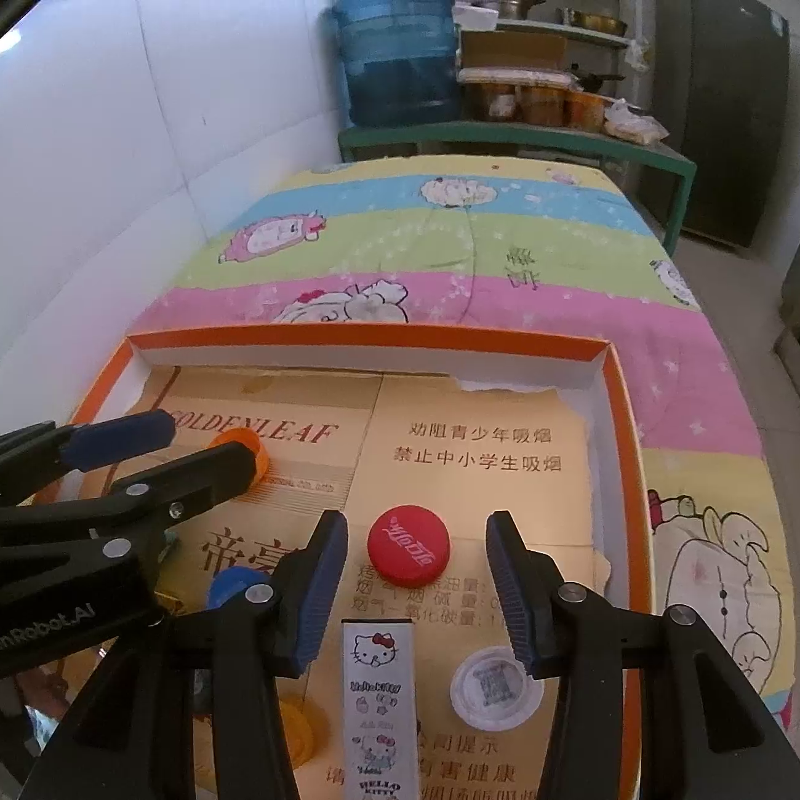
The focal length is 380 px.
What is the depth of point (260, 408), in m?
0.190
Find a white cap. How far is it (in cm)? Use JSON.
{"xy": [493, 680], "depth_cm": 10.4}
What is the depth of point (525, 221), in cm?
30.8
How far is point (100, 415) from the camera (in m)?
0.182
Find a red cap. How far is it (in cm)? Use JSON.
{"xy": [408, 544], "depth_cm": 12.7}
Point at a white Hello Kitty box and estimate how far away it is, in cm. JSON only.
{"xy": [376, 701], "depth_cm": 9.8}
